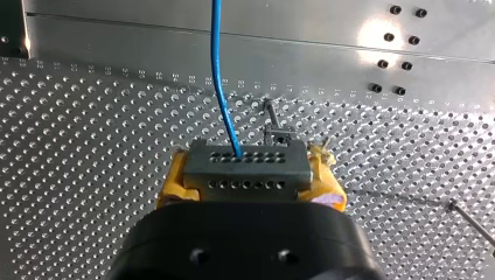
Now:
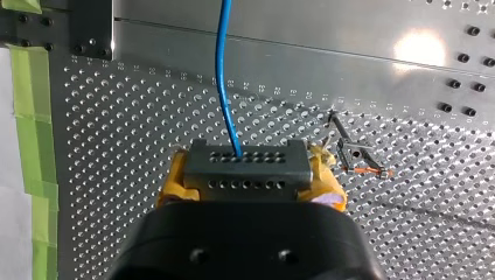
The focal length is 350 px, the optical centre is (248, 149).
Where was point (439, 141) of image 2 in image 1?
[373, 122]
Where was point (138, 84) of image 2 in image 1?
[60, 82]
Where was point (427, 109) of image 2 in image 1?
[358, 90]
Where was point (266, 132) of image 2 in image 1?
[202, 124]
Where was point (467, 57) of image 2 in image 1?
[392, 36]
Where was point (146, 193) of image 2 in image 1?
[83, 196]
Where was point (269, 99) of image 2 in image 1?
[201, 90]
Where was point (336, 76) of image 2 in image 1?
[266, 62]
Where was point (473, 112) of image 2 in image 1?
[403, 91]
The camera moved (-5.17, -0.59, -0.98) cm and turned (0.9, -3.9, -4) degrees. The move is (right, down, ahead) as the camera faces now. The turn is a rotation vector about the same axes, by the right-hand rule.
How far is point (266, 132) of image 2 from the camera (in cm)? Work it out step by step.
Match in image 1: (202, 124)
Lens distortion: small
Corrected for the turn = (202, 124) rotated by (-0.9, 3.9, 4) degrees = (228, 127)
Parallax in x = 228 - 266 = -38 px
Pixels from centre = 228 - 248 = -20 px
Depth = (focal length * move right - pixels from centre * move ahead) / parallax = (350 * (-5.17) - (-20) * (-0.98)) / (-38) = (-1809.5 - 19.6) / (-38) = -1829.1 / (-38) = 48.1 cm
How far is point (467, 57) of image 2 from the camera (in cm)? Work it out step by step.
Match in image 1: (392, 36)
Lens distortion: small
Corrected for the turn = (392, 36) rotated by (-0.9, 3.9, 4) degrees = (428, 50)
Parallax in x = 428 - 467 = -39 px
Pixels from centre = 428 - 248 = 180 px
Depth = (focal length * move right - pixels from centre * move ahead) / parallax = (350 * (-5.17) - 180 * (-0.98)) / (-39) = (-1809.5 - (-176.4)) / (-39) = -1633.1 / (-39) = 41.9 cm
